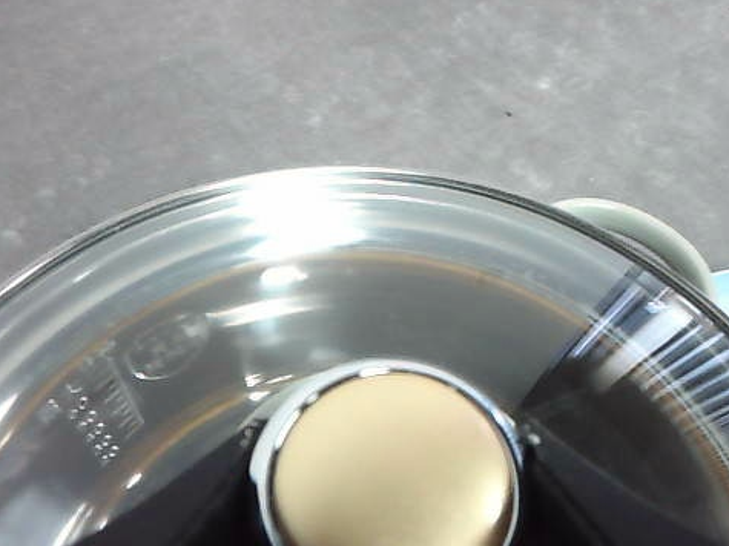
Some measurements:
Prompt: Roughly how far is the knob seen at (x=393, y=493) from the spot at (x=235, y=368) in the actual scene?
(A) 75 mm (B) 114 mm
Response: B

Prompt: How far off is the spot at (x=692, y=189) from whoever took this picture?
(A) 94 mm (B) 860 mm (C) 412 mm (D) 197 mm
Response: C

Prompt: Need depth of the spot at (x=553, y=77) from the camera.
(A) 308 mm (B) 465 mm
Response: B

Prompt: Which is nearest the camera out of the spot at (x=16, y=433) and the knob seen at (x=393, y=493)?
(A) the knob seen at (x=393, y=493) (B) the spot at (x=16, y=433)
Response: A

